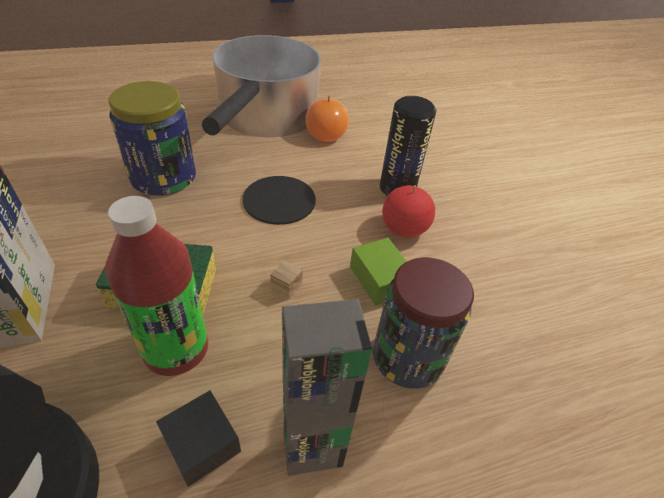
The estimated depth of the block at 199,437 from the camera is 367 mm.
The scene depth at the coaster at 279,200 is 619 mm.
The distance from the camera to the can at 407,143 is 574 mm.
Looking at the jar at 153,137 and the spot at 331,129, the camera sits closer to the jar at 153,137.
The distance from the camera to the spot at 655,398 is 454 mm.
As the crow flies, the spot at 555,268 to the jar at 153,137 is 521 mm.
